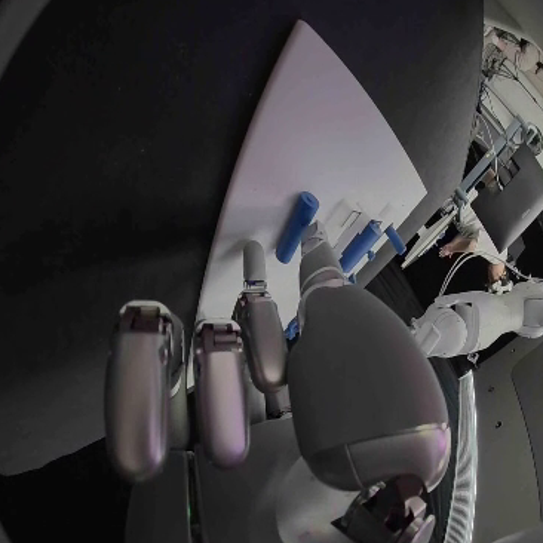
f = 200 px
nearest to cam (the spot at pixel column 371, row 201|the spot at pixel column 462, row 212) - the spot at pixel column 371, row 201
estimated depth of the spot at pixel column 383, row 208 - 22.7 centimetres
true distance the spot at pixel column 383, row 208 to the spot at pixel column 451, row 383 - 287.4 centimetres
the spot at pixel column 396, row 162 camera distance - 16.4 centimetres
